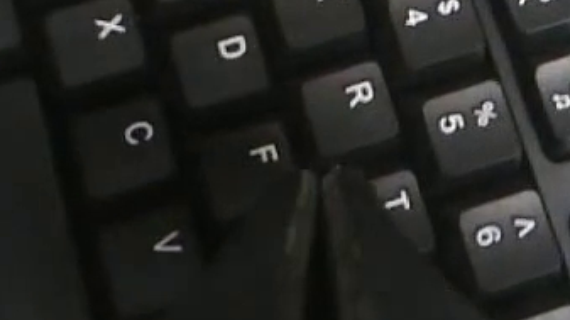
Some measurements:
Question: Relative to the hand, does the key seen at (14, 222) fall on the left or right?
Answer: Left

